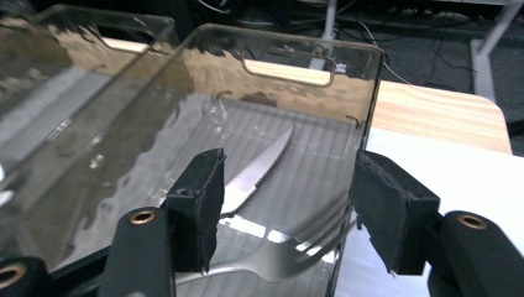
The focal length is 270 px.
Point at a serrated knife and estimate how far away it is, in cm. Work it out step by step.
Position in the image: (260, 172)
Opposite edges: (249, 162), (263, 176)
Size in pixels = √((263 − 249)² + (176 − 162)²) = 20 px
Physical size ≈ 1.7 cm
Distance = focal length × physical size / size in pixels = 270 × 1.7 / 20 = 22.9 cm
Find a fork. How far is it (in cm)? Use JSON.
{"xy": [291, 256], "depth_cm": 18.4}
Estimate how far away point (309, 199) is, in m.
0.211
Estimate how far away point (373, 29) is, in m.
1.566
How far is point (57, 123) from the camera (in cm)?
28.6
